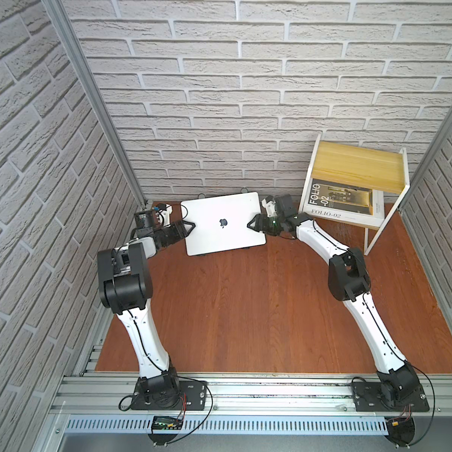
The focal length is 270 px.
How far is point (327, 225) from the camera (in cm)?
115.0
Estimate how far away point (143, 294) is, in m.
0.57
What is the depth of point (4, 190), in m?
0.58
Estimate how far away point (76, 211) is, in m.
0.81
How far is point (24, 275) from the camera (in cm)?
63.5
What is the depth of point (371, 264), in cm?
103.6
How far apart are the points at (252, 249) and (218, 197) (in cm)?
24.2
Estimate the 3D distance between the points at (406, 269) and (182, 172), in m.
0.96
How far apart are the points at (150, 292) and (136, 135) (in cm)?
67.3
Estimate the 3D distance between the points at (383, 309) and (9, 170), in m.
1.09
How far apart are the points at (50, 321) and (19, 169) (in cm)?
39.3
